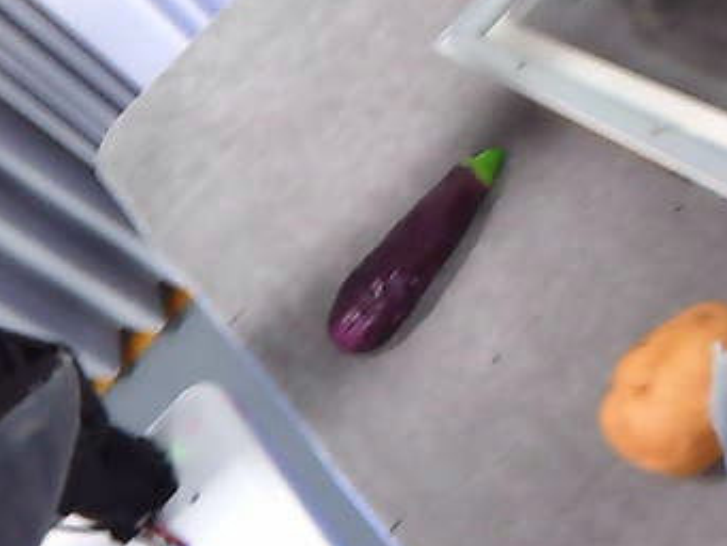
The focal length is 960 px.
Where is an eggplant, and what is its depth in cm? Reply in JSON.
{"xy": [382, 291], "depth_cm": 60.0}
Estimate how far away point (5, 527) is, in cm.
10.9
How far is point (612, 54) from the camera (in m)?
0.66
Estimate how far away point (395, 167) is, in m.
0.70
